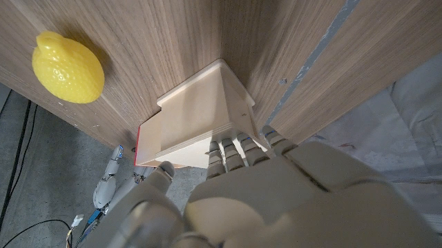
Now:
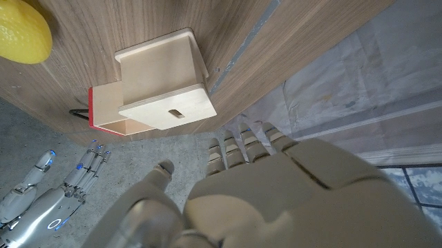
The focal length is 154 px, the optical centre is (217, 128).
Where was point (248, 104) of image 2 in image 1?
[326, 122]
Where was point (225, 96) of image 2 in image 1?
[294, 114]
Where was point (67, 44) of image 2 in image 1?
[122, 79]
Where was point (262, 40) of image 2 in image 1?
[359, 22]
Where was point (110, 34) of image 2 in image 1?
[157, 59]
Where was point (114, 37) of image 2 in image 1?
[161, 62]
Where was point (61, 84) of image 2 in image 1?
[125, 119]
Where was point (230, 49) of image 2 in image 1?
[303, 49]
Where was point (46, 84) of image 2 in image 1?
[115, 121]
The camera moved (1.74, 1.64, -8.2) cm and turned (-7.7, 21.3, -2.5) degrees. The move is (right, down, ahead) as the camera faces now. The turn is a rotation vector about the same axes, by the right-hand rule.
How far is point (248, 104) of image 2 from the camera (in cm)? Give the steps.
In image 1: (326, 122)
Lens distortion: small
Corrected for the turn = (326, 122) rotated by (7.7, -21.3, 2.5) degrees = (257, 106)
Disparity in x = 257 − 248 = 9 px, too small to triangulate
Estimated depth ≈ 66.9 cm
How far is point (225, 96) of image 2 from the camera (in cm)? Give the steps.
In image 1: (294, 114)
Lens distortion: small
Corrected for the turn = (294, 114) rotated by (7.7, -21.3, 2.5) degrees = (233, 97)
Disparity in x = 233 − 225 = 8 px, too small to triangulate
Estimated depth ≈ 53.9 cm
